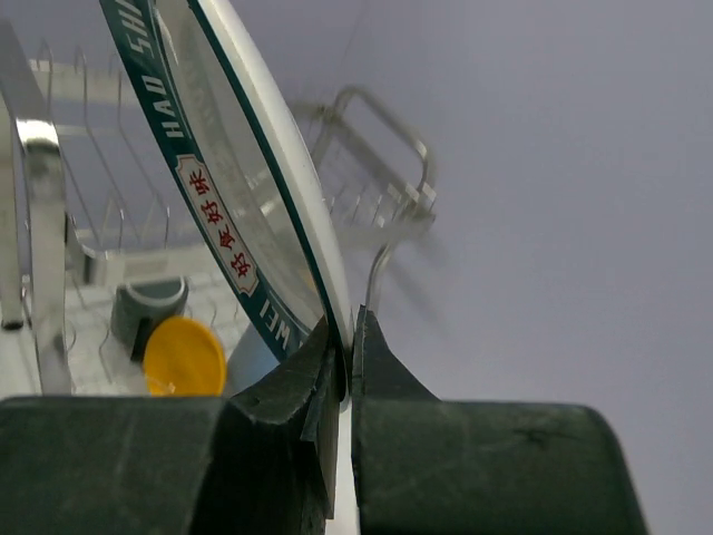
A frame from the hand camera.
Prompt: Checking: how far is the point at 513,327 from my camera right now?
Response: Approximately 55.5 centimetres

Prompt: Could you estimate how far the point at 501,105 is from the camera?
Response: Approximately 52.2 centimetres

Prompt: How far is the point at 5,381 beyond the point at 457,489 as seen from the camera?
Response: Approximately 50.1 centimetres

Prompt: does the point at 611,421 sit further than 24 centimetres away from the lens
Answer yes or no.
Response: Yes

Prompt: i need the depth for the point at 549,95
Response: Approximately 48.2 centimetres

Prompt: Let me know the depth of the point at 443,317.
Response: Approximately 63.2 centimetres

